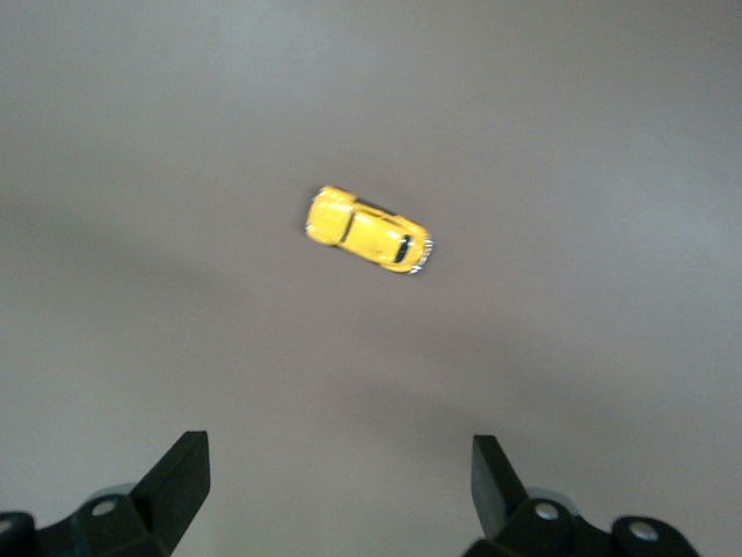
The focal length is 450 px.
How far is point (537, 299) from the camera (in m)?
0.41
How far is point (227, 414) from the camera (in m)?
0.45
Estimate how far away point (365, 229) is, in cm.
36.7
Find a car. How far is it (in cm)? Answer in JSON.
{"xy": [369, 230], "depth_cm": 36.7}
